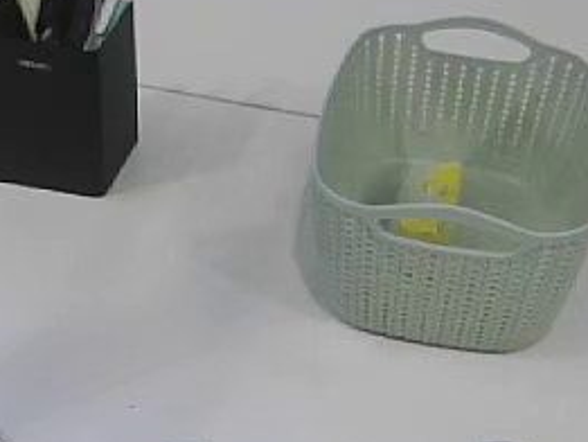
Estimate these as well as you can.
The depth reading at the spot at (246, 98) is eighty centimetres.
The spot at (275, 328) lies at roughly sixty centimetres from the camera.
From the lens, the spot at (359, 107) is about sixty-eight centimetres away.
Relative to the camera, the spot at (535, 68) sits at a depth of sixty-nine centimetres.
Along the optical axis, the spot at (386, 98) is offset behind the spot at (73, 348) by twelve centimetres.
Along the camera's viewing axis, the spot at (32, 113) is sixty-six centimetres out.
